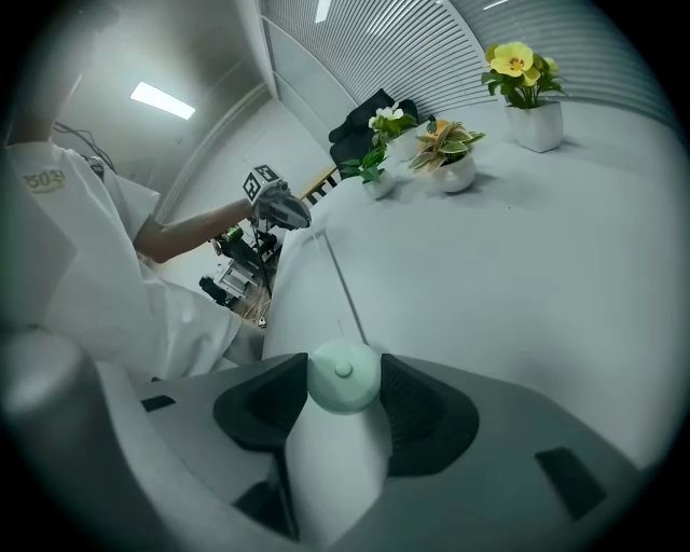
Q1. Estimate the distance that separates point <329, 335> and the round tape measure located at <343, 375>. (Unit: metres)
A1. 0.083

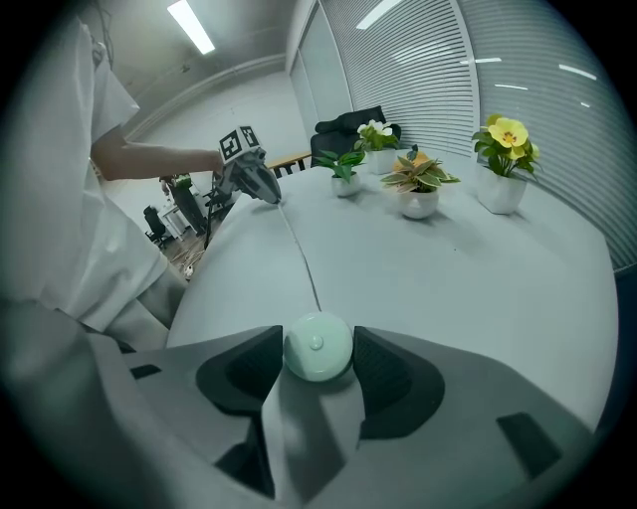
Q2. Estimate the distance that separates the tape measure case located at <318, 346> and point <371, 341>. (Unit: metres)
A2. 0.041

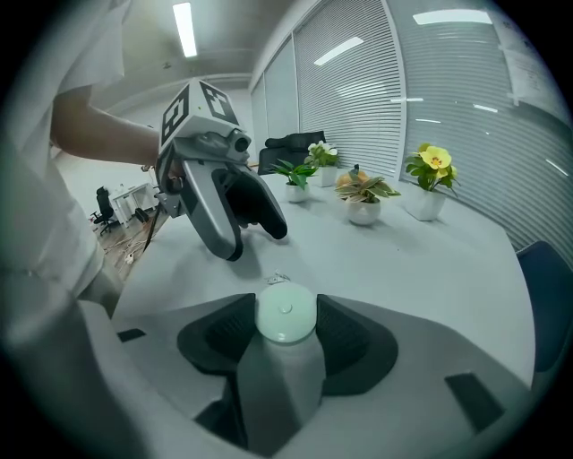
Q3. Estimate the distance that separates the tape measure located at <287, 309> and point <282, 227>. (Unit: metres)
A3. 0.095

